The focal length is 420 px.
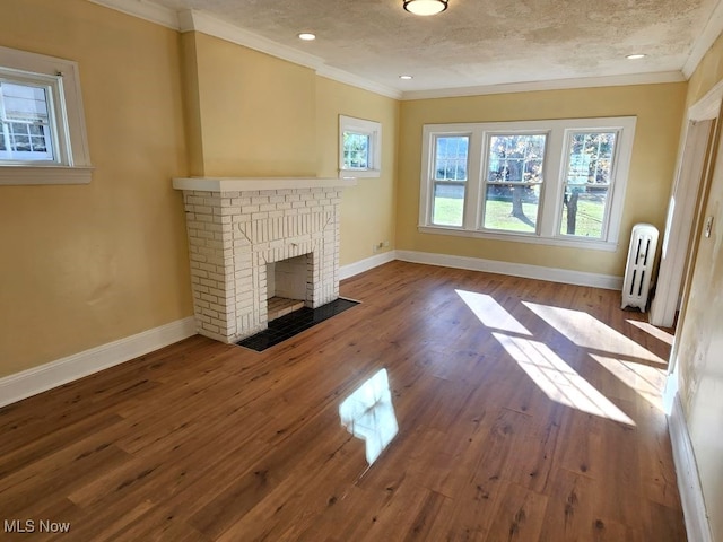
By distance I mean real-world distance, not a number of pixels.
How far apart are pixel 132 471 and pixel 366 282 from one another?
12.3 ft

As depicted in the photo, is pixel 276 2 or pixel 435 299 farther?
pixel 435 299

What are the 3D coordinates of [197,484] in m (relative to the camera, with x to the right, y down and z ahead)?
(-0.78, 1.02, 2.01)

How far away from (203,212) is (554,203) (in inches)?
171

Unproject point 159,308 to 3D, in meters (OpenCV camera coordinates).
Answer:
(-1.65, 0.31, 3.46)

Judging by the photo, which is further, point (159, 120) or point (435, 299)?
point (435, 299)

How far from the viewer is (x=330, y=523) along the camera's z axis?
71.2 inches

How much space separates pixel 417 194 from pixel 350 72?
7.06 ft

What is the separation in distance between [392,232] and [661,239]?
139 inches

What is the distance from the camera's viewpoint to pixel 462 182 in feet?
20.2

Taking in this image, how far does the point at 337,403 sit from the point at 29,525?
158cm

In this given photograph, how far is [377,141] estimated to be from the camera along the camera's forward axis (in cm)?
599

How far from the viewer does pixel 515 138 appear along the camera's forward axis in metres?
5.70

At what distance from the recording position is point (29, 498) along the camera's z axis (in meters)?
1.92

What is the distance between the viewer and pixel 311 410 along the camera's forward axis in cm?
264

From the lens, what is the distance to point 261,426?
247cm

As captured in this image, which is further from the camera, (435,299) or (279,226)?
(435,299)

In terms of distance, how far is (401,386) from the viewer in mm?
2955

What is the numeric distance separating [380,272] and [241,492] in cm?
430

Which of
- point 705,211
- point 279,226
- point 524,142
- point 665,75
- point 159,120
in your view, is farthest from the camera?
point 524,142

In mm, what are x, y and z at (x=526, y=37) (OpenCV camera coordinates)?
(1374, -1937, 3502)

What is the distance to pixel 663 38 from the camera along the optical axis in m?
3.44

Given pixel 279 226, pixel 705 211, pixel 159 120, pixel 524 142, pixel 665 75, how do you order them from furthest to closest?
pixel 524 142 > pixel 665 75 > pixel 279 226 > pixel 159 120 > pixel 705 211
